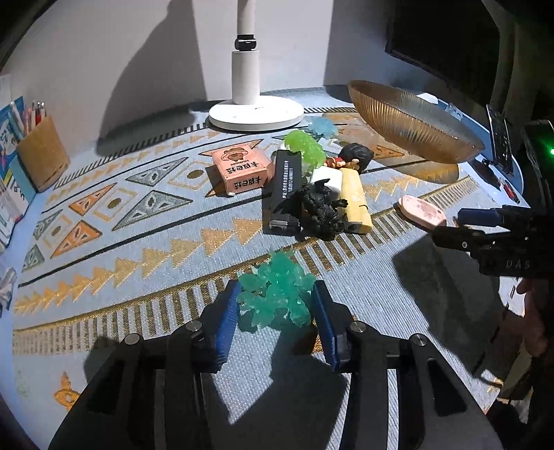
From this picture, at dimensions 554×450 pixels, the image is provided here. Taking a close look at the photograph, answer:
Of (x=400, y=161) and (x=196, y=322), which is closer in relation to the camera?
(x=196, y=322)

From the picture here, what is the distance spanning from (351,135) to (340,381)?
0.31 m

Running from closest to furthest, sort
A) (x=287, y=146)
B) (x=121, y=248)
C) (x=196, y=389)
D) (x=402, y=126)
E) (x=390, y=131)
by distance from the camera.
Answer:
(x=196, y=389), (x=121, y=248), (x=287, y=146), (x=402, y=126), (x=390, y=131)

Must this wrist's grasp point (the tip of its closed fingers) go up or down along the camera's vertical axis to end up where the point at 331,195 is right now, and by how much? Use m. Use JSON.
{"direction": "up", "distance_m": 0.063}

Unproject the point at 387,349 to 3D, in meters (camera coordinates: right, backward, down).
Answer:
(0.043, -0.064, 0.045)

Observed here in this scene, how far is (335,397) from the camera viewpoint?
88 mm

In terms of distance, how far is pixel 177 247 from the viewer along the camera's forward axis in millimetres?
151

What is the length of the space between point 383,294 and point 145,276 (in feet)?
0.56

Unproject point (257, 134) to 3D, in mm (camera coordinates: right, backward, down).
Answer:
(-24, -273, -134)

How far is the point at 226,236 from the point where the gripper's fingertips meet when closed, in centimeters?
5.5

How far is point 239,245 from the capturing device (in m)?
0.15

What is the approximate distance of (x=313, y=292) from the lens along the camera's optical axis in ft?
0.35

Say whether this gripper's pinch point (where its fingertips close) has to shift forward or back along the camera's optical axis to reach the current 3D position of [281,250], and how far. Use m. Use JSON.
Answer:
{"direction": "forward", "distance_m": 0.021}

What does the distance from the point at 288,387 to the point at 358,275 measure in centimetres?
8.8

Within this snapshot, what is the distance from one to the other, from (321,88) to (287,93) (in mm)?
90

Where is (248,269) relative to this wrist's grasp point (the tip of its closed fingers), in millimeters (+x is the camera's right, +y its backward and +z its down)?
(-17, -11, -9)

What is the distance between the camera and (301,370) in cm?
10.0

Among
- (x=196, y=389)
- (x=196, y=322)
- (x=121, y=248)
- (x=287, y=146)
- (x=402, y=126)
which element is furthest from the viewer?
(x=402, y=126)

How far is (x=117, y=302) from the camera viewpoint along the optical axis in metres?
0.12

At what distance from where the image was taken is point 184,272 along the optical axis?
137 mm

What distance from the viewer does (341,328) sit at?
0.243 feet

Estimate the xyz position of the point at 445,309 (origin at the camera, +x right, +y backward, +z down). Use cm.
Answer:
(13.3, -11.7, 6.1)

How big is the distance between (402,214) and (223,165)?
17.7cm

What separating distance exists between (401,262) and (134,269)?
20.9 centimetres

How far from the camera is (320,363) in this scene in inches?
4.00

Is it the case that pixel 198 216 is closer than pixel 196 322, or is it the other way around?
pixel 196 322

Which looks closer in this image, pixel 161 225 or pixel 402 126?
pixel 161 225
